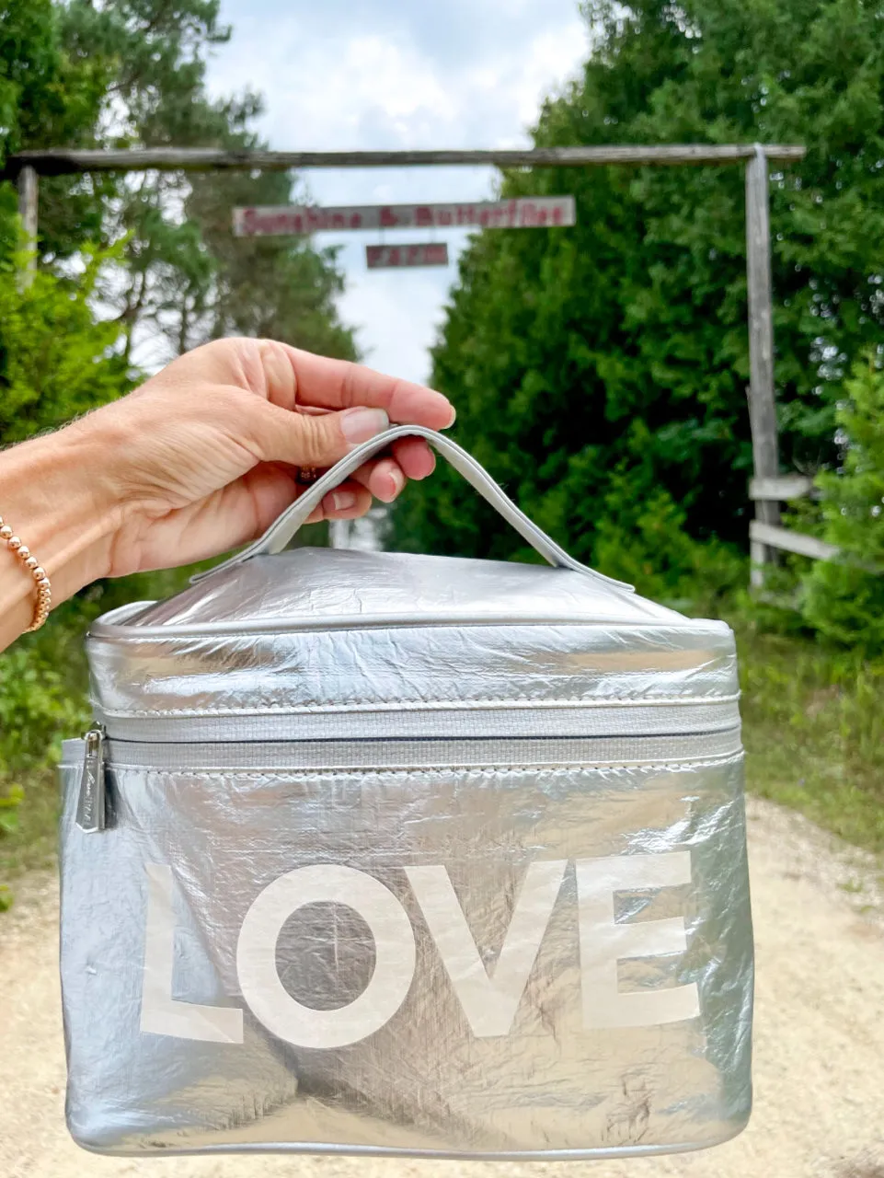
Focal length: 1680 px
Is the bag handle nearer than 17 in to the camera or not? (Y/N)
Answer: N
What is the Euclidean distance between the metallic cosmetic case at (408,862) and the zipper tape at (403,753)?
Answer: 1.4 in
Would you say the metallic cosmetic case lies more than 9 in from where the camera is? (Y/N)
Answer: Y
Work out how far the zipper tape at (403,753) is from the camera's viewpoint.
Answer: 21.6 in
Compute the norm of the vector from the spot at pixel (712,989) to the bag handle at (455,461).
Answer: 8.0 in
